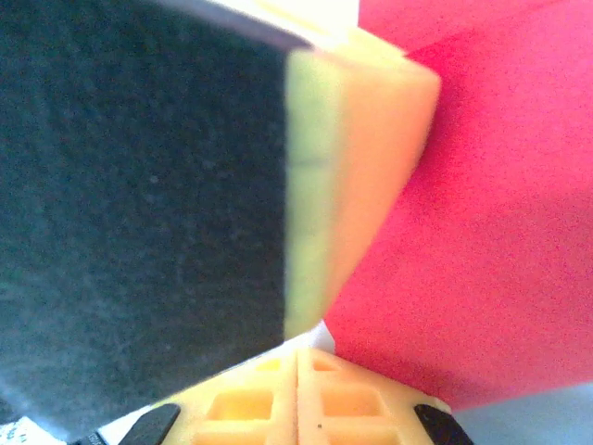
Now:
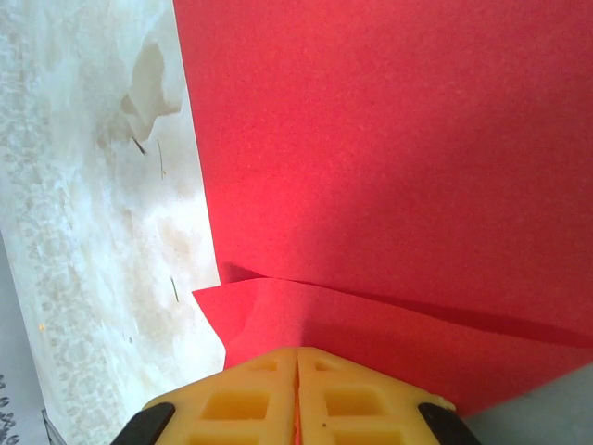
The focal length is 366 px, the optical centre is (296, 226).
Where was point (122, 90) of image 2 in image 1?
out of view
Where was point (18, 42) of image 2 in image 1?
out of view
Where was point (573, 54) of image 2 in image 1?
out of view
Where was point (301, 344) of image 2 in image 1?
moved
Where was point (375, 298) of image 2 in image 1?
moved
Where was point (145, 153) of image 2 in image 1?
out of view
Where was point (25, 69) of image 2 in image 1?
out of view
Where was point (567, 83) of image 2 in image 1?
out of view
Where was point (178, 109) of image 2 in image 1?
out of view
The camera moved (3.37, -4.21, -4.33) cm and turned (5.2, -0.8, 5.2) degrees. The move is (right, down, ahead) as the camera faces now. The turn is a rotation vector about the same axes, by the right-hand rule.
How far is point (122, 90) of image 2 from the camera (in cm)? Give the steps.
In image 1: out of view, so can't triangulate
Depth ≈ 13.8 cm
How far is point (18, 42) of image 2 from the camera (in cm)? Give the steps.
In image 1: out of view, so can't triangulate
Depth ≈ 23.2 cm
